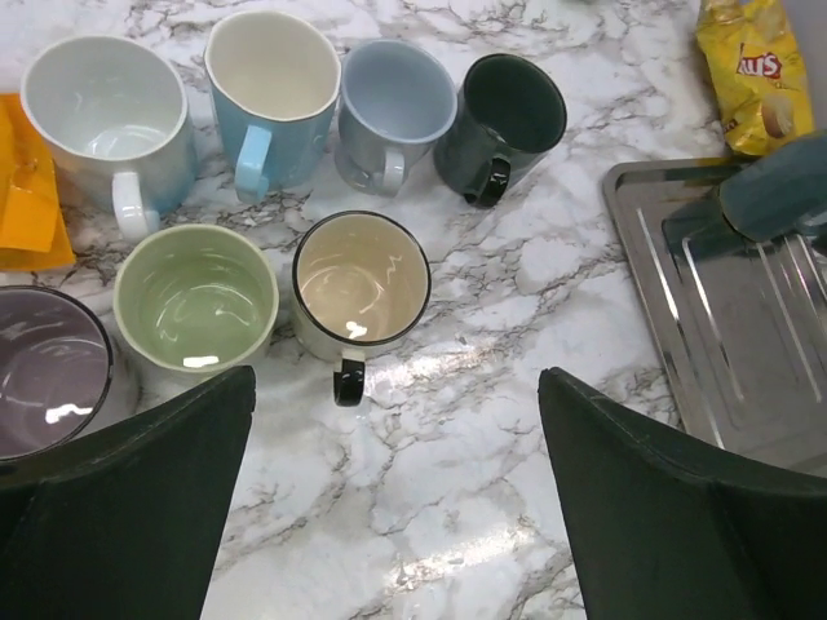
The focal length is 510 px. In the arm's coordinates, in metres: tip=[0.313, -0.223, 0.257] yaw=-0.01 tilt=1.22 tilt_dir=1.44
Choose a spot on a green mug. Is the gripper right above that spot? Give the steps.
Green mug: at (197, 291)
Spot straight below the gripper: (309, 443)
Offset right in the picture ≈ -0.087 m
Offset up in the picture ≈ 0.105 m
Picture right, in the arm's axes = (cos(yaw), sin(yaw)) = (cos(-0.01), sin(-0.01)) = (1.000, -0.010)
Picture up, in the arm's axes = (-sin(yaw), cos(yaw)) = (0.010, 1.000)
Move = offset right × picture right + offset up × picture up = -0.087 × (1.000, -0.010) + 0.105 × (0.010, 1.000) = (-0.086, 0.106) m
Target = tip + move = (0.313, -0.223) + (-0.086, 0.106) = (0.227, -0.117) m
Distance to move = √((-0.086)² + 0.106²) = 0.136 m
Lined up (within 0.02 m)? 0.136 ≥ 0.02, so no
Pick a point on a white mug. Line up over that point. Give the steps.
White mug: at (101, 97)
Spot straight below the gripper: (309, 443)
Offset right in the picture ≈ -0.159 m
Offset up in the picture ≈ 0.220 m
Picture right, in the arm's axes = (cos(yaw), sin(yaw)) = (cos(-0.01), sin(-0.01)) = (1.000, -0.010)
Picture up, in the arm's axes = (-sin(yaw), cos(yaw)) = (0.010, 1.000)
Move = offset right × picture right + offset up × picture up = -0.159 × (1.000, -0.010) + 0.220 × (0.010, 1.000) = (-0.157, 0.222) m
Target = tip + move = (0.313, -0.223) + (-0.157, 0.222) = (0.156, -0.001) m
Distance to move = √((-0.157)² + 0.222²) = 0.272 m
Lined up before the move (within 0.02 m)? 0.272 ≥ 0.02, so no
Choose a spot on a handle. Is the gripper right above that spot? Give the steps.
Handle: at (251, 180)
Spot straight below the gripper: (309, 443)
Offset right in the picture ≈ -0.054 m
Offset up in the picture ≈ 0.145 m
Picture right, in the arm's axes = (cos(yaw), sin(yaw)) = (cos(-0.01), sin(-0.01)) = (1.000, -0.010)
Picture up, in the arm's axes = (-sin(yaw), cos(yaw)) = (0.010, 1.000)
Move = offset right × picture right + offset up × picture up = -0.054 × (1.000, -0.010) + 0.145 × (0.010, 1.000) = (-0.053, 0.146) m
Target = tip + move = (0.313, -0.223) + (-0.053, 0.146) = (0.260, -0.077) m
Distance to move = √((-0.053)² + 0.146²) = 0.155 m
Lined up (within 0.02 m)? 0.155 ≥ 0.02, so no
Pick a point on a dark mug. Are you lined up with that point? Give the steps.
Dark mug: at (509, 123)
Spot straight below the gripper: (309, 443)
Offset right in the picture ≈ 0.148 m
Offset up in the picture ≈ 0.268 m
Picture right, in the arm's axes = (cos(yaw), sin(yaw)) = (cos(-0.01), sin(-0.01)) = (1.000, -0.010)
Picture up, in the arm's axes = (-sin(yaw), cos(yaw)) = (0.010, 1.000)
Move = offset right × picture right + offset up × picture up = 0.148 × (1.000, -0.010) + 0.268 × (0.010, 1.000) = (0.151, 0.267) m
Target = tip + move = (0.313, -0.223) + (0.151, 0.267) = (0.464, 0.044) m
Distance to move = √(0.151² + 0.267²) = 0.307 m
Lined up (within 0.02 m)? 0.307 ≥ 0.02, so no
